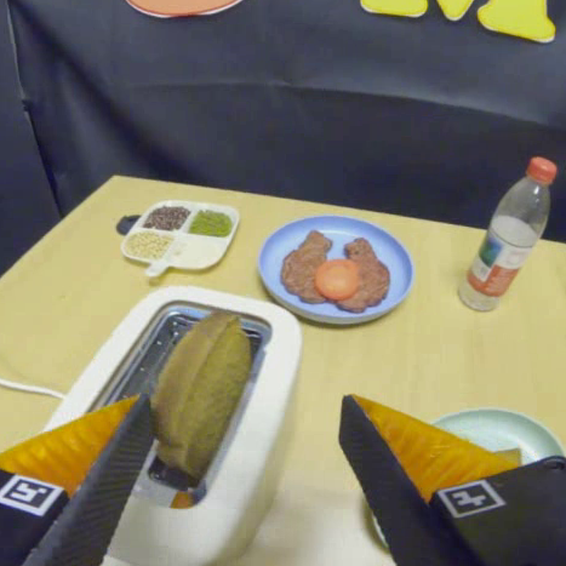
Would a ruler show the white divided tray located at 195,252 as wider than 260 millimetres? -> no
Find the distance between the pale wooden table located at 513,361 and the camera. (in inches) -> Roughly 14.5 inches from the viewpoint.
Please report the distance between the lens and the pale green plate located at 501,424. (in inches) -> It's 11.1 inches away.
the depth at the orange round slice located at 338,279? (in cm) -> The camera is 46.0 centimetres from the orange round slice located at 338,279.
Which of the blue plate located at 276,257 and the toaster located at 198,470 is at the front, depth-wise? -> That would be the toaster.
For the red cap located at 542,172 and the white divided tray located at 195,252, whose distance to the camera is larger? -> The white divided tray is further away.
